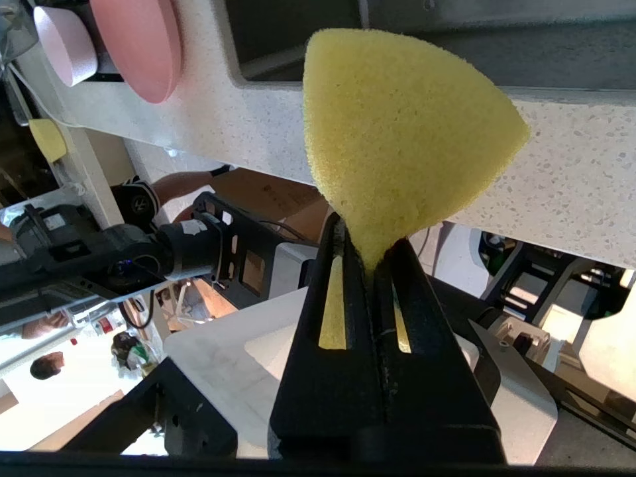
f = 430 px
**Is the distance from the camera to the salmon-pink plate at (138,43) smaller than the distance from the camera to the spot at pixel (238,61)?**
No.

